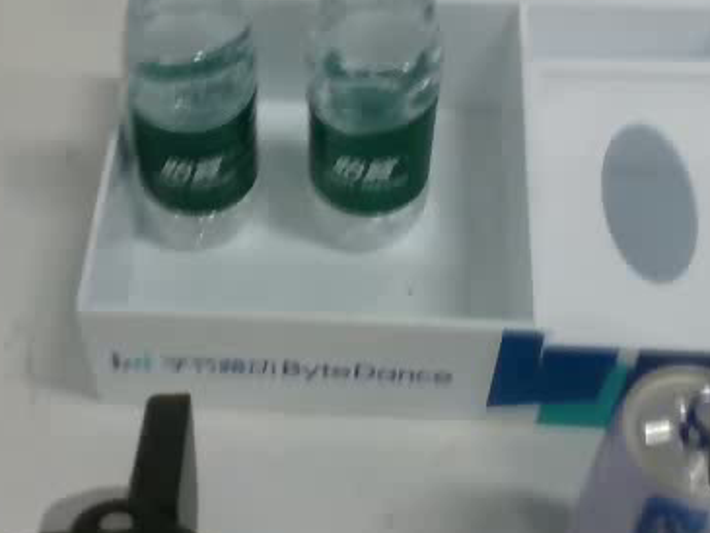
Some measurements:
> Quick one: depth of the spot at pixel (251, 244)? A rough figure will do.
23 inches
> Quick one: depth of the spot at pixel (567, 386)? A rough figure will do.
20 inches
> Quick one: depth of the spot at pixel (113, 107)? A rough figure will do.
26 inches
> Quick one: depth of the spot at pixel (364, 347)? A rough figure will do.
19 inches
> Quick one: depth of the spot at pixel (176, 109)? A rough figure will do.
19 inches
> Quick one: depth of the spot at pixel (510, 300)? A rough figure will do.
21 inches
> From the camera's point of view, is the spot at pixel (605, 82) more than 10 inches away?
yes
